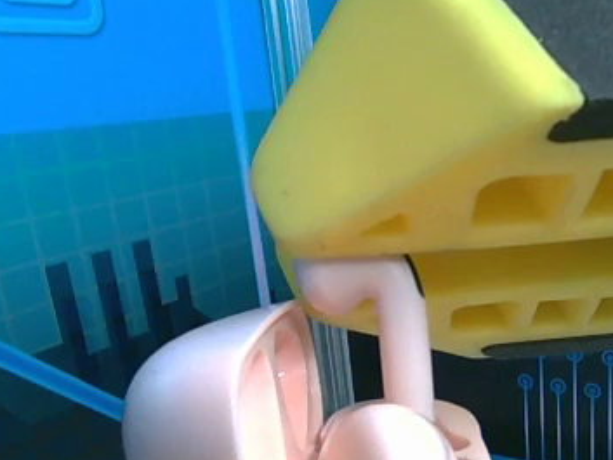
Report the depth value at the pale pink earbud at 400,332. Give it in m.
approximately 0.080 m
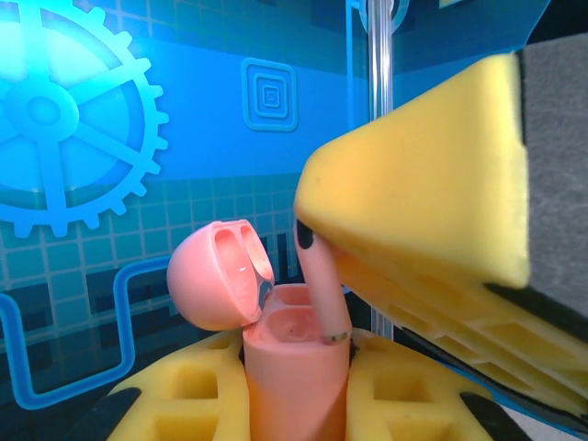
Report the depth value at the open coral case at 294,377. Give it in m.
approximately 0.061 m
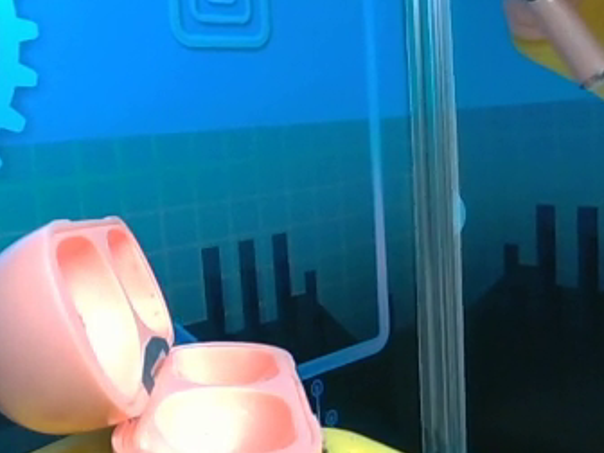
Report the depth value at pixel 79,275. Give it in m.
approximately 0.079 m
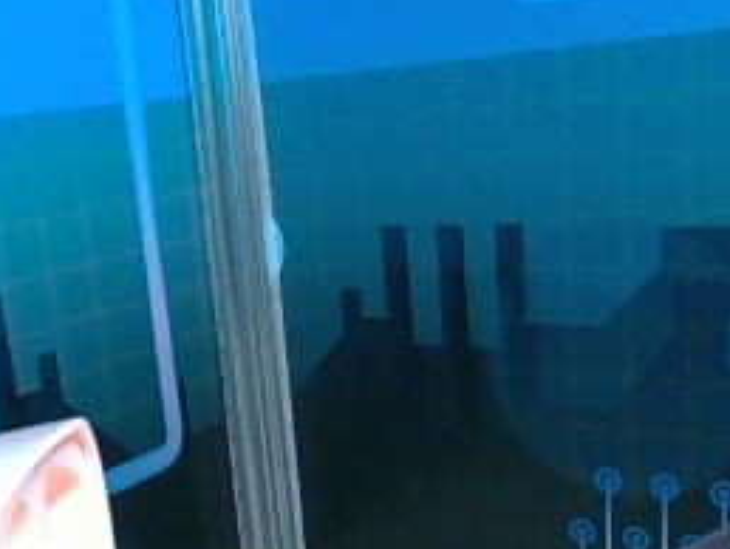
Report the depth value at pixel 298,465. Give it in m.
approximately 0.869 m
